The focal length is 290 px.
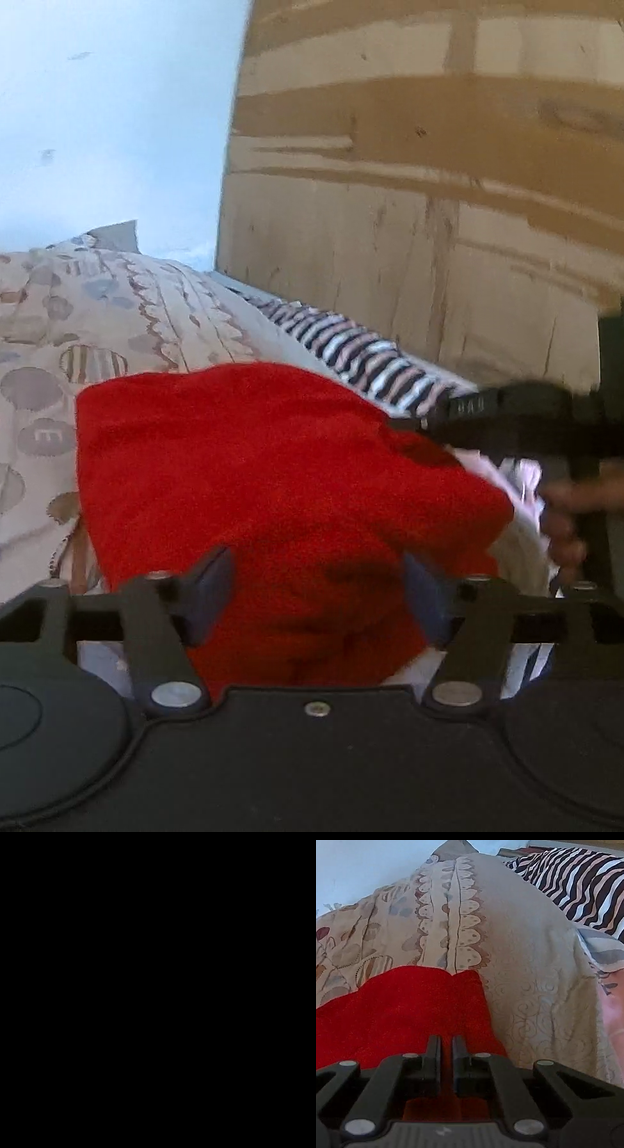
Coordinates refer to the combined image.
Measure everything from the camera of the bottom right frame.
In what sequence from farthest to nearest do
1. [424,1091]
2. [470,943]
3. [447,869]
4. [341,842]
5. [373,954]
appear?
[341,842] → [447,869] → [373,954] → [470,943] → [424,1091]

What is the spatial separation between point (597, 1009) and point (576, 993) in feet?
0.164

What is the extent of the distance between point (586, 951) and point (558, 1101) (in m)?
0.277

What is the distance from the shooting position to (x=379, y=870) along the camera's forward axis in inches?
51.30

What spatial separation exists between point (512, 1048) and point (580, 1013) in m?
0.059

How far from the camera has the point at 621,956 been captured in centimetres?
26.6

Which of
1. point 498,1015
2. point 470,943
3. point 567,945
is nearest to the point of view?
point 498,1015

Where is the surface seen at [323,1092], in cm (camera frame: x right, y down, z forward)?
(-3.8, 2.7, 6.7)

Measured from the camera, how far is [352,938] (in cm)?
59.7

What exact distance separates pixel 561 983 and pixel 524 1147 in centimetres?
22.6

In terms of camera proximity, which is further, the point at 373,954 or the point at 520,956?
the point at 373,954

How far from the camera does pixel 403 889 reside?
667 mm

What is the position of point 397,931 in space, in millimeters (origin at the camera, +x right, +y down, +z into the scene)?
(-140, -120, 538)

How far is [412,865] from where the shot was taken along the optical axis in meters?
1.311

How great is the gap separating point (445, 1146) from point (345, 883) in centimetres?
152.9

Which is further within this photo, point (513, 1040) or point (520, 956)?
point (520, 956)

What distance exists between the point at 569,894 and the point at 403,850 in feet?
3.551

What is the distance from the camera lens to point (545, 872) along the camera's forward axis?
548 mm

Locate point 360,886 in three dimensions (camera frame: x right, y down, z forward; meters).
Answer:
(-0.557, -0.546, 1.331)

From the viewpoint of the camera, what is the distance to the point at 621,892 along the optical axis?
1.118 feet

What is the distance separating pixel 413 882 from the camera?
0.658 meters

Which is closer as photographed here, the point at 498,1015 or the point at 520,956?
the point at 498,1015

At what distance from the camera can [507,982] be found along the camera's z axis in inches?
11.42
